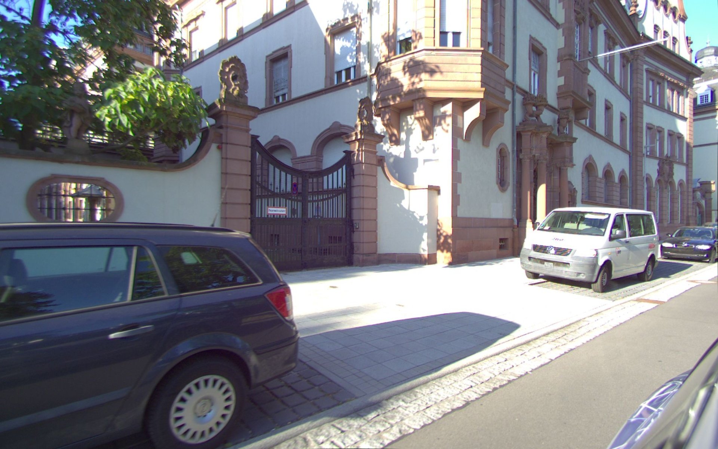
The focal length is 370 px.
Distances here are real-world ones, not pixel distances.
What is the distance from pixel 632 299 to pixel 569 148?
36.7 feet

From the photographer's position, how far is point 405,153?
13.1 m

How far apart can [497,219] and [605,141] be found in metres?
15.3

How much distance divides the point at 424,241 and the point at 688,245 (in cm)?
1168

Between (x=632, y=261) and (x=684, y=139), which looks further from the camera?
(x=684, y=139)

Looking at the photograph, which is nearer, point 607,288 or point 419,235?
point 607,288

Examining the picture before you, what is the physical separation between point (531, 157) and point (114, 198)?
14.6 metres

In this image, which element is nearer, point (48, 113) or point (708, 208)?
point (48, 113)

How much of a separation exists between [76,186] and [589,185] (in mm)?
25336

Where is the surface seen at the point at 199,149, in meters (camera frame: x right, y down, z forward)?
(-3.65, -1.59, 8.73)

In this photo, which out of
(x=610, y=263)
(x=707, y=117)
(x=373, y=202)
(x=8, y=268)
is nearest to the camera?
(x=8, y=268)

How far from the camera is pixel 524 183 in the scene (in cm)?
1528

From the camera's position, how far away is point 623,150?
27077 mm

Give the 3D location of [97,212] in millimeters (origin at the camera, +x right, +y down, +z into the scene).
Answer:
(-5049, -146, 7306)

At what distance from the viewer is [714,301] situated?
297 inches

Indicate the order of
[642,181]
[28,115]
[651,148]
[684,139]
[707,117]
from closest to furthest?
[28,115] < [642,181] < [651,148] < [684,139] < [707,117]

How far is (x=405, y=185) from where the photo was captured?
13.1 m

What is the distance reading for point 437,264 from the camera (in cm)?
1204

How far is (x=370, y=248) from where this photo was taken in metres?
11.6

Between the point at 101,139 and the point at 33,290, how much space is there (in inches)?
327

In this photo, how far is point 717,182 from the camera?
40.4m

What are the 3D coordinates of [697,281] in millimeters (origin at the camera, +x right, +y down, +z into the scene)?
(9441, 1627, 10209)

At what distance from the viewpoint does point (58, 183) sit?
6.89 m
